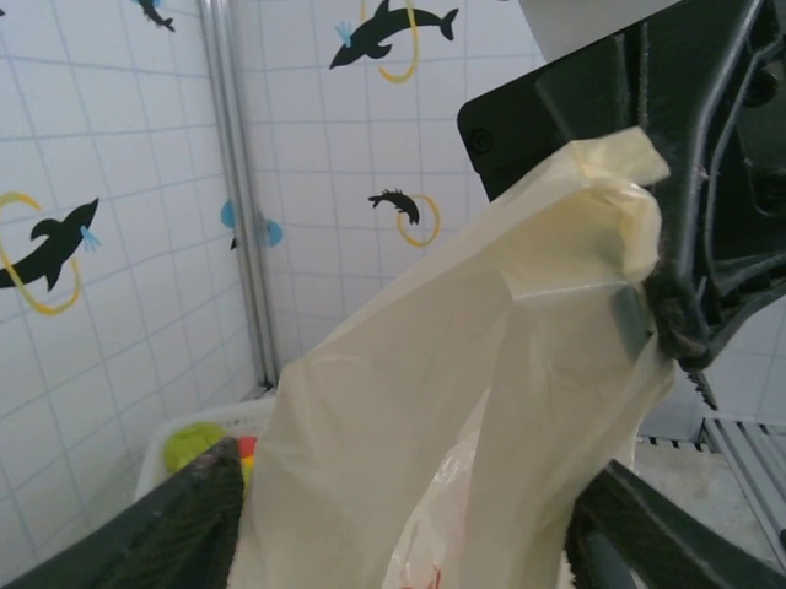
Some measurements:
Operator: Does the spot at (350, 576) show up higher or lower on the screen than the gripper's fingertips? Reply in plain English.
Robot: The spot at (350, 576) is lower in the photo.
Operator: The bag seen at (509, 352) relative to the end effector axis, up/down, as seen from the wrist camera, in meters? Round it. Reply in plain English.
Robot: 0.03 meters up in the wrist view.
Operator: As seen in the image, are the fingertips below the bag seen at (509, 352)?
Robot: Yes.
